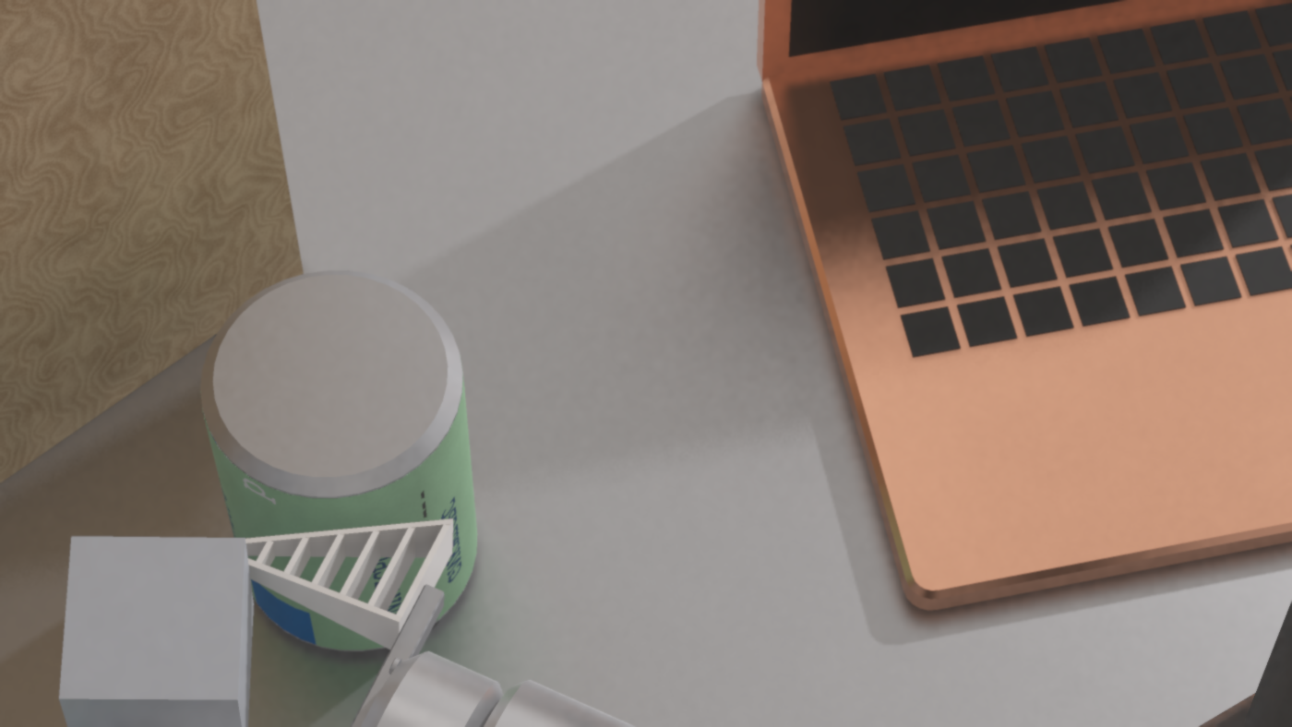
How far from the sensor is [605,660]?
2.932 feet

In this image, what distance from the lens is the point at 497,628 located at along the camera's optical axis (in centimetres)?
89.9

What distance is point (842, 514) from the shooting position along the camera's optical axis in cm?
92.0

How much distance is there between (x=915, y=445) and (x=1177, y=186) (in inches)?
5.29

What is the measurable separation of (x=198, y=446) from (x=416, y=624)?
18.2 centimetres

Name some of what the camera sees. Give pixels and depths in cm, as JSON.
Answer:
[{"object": "block", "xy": [157, 633], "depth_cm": 74.8}]

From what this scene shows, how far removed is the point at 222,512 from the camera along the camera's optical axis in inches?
36.14

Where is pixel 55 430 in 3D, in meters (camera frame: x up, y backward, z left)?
(-0.021, -0.923, 0.188)

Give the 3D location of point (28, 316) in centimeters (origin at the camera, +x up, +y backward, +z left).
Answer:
(1.4, -86.7, 18.4)

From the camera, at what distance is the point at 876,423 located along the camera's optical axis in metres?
0.92

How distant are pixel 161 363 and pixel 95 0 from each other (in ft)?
0.61

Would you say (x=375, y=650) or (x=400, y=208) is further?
(x=400, y=208)

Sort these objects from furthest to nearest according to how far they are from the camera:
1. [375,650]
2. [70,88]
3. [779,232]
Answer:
[779,232], [375,650], [70,88]

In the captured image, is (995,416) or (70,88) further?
(995,416)

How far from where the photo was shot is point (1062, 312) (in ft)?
3.10

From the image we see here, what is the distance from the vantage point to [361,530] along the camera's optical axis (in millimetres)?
780

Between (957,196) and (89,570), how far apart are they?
34.4 centimetres

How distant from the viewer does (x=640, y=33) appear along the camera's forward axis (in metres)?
1.01
